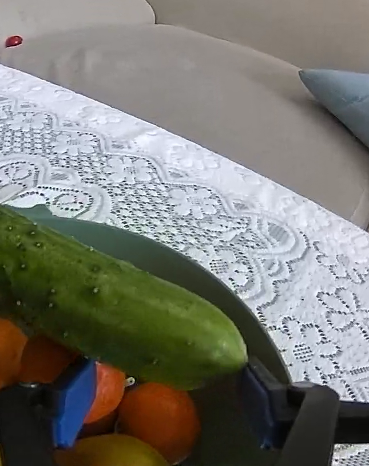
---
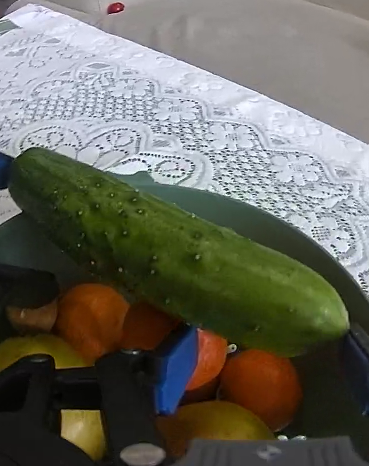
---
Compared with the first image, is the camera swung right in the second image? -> no
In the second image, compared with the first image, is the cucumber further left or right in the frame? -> right
